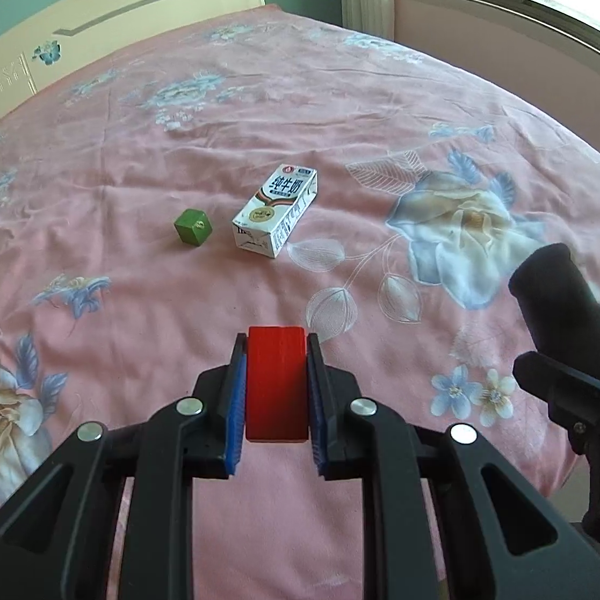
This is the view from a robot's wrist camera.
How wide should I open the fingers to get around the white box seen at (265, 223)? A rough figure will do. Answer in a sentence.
To grasp the white box seen at (265, 223), the gripper must open about 6 cm.
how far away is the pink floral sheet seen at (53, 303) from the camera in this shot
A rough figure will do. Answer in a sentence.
From where the picture was taken, the pink floral sheet seen at (53, 303) is about 33 cm away.
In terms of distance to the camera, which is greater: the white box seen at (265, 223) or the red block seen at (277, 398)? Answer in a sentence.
Of the white box seen at (265, 223) and the red block seen at (277, 398), the one with the larger depth is the white box.
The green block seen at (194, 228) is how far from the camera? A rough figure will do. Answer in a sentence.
The green block seen at (194, 228) is at a depth of 36 cm.
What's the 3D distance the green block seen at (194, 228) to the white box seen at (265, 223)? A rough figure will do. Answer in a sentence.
The direct distance between the green block seen at (194, 228) and the white box seen at (265, 223) works out to 9 cm.
